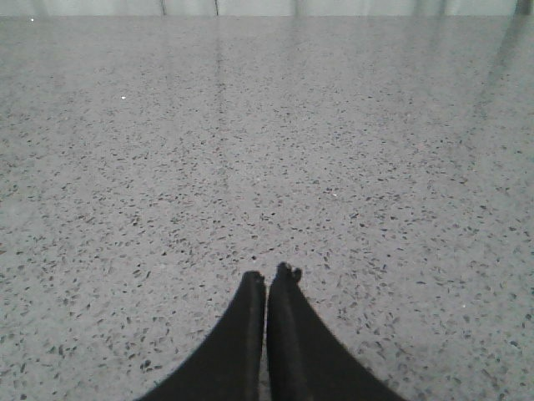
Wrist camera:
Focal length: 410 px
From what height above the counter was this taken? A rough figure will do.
It's 0.13 m up.

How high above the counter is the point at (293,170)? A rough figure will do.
It's 0.00 m up.

